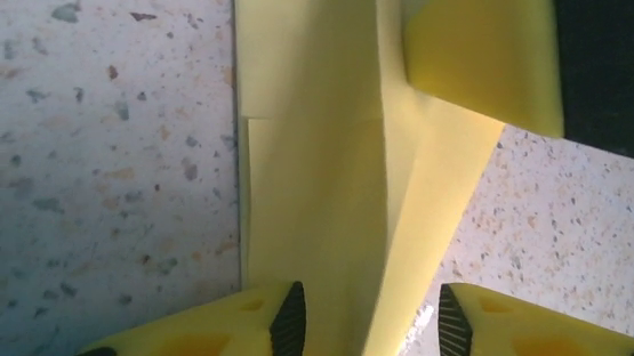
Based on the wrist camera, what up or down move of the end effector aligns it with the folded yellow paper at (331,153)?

Moving 0.022 metres up aligns it.

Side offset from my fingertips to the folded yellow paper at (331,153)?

From here, 0.010 metres to the left.

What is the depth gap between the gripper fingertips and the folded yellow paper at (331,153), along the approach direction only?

That'd be 0.026 metres.

